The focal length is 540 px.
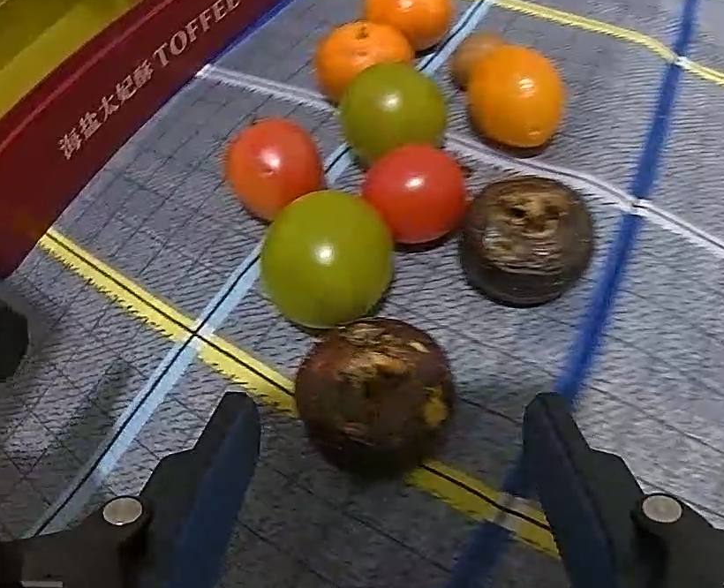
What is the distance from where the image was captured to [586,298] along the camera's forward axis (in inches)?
5.93

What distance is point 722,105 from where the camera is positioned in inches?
7.49

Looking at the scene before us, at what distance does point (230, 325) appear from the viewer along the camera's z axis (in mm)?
162

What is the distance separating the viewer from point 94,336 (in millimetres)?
166

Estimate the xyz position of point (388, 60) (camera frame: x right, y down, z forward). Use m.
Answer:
(0.009, -0.087, 0.188)

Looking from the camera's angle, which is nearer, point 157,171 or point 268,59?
point 157,171

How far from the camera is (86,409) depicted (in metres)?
0.151

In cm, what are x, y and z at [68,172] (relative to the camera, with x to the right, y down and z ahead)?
(-12.1, -4.8, 19.6)

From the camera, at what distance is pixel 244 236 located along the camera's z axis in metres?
0.180

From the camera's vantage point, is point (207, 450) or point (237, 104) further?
point (237, 104)

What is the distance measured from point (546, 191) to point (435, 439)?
7.3 cm

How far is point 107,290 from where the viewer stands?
0.175 meters

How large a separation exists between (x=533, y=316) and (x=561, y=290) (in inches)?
0.43

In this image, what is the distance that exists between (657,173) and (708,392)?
85 mm

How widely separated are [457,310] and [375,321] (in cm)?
3.1

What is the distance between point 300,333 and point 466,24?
0.576ft

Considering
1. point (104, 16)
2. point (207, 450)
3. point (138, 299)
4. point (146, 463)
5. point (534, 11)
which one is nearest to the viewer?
point (207, 450)

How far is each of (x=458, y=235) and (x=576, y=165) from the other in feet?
0.203

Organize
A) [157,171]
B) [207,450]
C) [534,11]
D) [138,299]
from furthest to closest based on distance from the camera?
[534,11] > [157,171] > [138,299] > [207,450]

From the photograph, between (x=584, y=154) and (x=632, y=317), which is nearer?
(x=632, y=317)

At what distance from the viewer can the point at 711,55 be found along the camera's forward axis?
0.688ft

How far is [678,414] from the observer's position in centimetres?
12.7

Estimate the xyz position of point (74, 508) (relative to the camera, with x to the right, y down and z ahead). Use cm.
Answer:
(-8.4, 6.3, 13.3)
